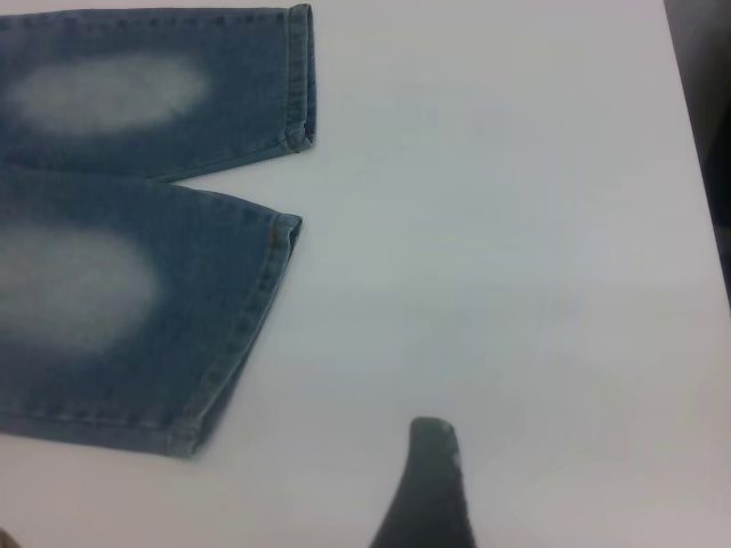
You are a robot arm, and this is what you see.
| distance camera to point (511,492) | 39.4 centimeters |
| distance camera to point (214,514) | 40.1 centimeters |
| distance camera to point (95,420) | 43.7 centimeters |
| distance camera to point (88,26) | 61.6 centimeters |
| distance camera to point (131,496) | 41.1 centimeters |
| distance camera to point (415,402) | 42.6 centimeters |
